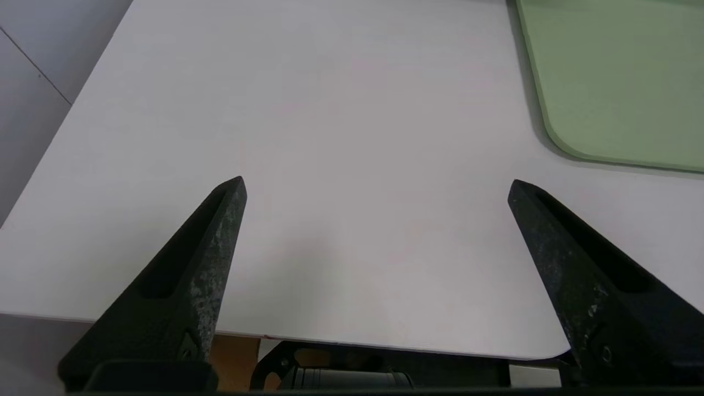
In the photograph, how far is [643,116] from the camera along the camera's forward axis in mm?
348

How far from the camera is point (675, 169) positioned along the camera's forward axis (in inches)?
12.68

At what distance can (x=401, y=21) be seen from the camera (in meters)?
0.393

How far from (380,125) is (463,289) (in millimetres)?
157

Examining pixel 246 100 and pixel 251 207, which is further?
pixel 246 100

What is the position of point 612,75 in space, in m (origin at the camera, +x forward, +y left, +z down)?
(0.374, -0.279, -0.133)

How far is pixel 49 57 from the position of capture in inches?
12.58

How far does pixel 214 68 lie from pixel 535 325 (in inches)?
13.78

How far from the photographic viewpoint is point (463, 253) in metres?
0.270

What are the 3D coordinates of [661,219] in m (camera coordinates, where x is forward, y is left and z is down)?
(0.296, -0.262, 0.016)

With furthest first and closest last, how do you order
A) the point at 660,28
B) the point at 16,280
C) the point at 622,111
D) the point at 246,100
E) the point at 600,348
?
the point at 660,28, the point at 622,111, the point at 246,100, the point at 16,280, the point at 600,348

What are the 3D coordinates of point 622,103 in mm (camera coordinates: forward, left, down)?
(355, -275, -98)

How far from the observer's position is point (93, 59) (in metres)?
0.367

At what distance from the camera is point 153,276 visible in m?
0.079

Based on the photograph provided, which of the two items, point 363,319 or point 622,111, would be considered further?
point 622,111

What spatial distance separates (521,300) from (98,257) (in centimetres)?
30.3

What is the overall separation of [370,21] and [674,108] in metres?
0.325

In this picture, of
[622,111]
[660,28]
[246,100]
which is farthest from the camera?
[660,28]

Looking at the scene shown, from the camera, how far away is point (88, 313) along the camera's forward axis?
0.230 meters

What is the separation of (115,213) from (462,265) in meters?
0.262

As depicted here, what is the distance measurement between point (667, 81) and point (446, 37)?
0.239 meters

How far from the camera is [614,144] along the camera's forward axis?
329mm

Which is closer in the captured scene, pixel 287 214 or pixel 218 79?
pixel 287 214
